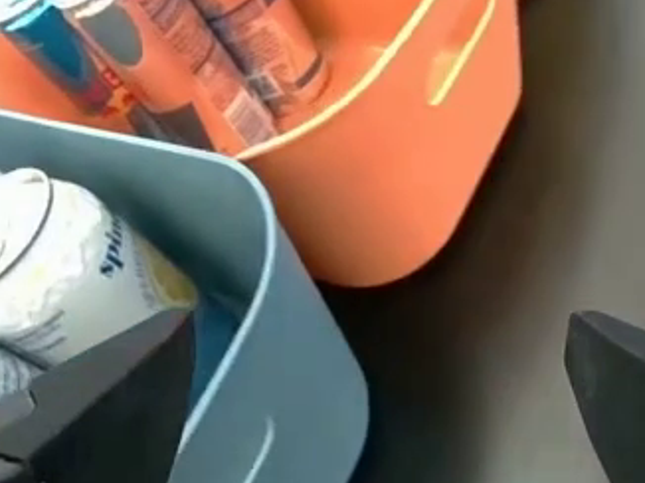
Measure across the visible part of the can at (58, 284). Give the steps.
Physical size ≈ 5.7 cm
Edge pixels: (7, 344), (118, 215)
Size in pixels = sqrt((118 - 7)^2 + (344 - 215)^2) = 170 px
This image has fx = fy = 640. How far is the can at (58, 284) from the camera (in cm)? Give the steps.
Distance from the camera = focal length * physical size / size in pixels = 640 * 5.7 / 170 = 21.5 cm
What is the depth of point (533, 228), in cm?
28.0
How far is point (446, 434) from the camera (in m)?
0.245
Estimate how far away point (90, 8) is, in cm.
29.3
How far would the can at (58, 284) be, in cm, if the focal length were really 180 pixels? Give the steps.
Distance from the camera = focal length * physical size / size in pixels = 180 * 5.7 / 170 = 6.0 cm
